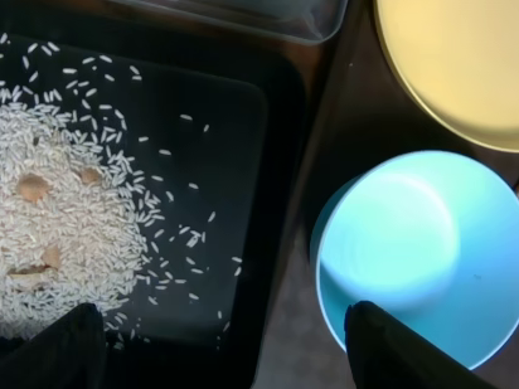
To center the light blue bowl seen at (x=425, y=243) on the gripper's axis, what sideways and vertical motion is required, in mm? Move the gripper 127 mm to the right and 75 mm down.
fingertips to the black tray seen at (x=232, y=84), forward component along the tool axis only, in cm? 16.8 cm ahead.
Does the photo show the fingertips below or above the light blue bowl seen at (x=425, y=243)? In the photo, the fingertips are below the light blue bowl seen at (x=425, y=243).
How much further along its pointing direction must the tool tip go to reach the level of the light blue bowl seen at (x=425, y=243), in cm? 14.0 cm or so.
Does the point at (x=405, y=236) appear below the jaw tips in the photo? No.
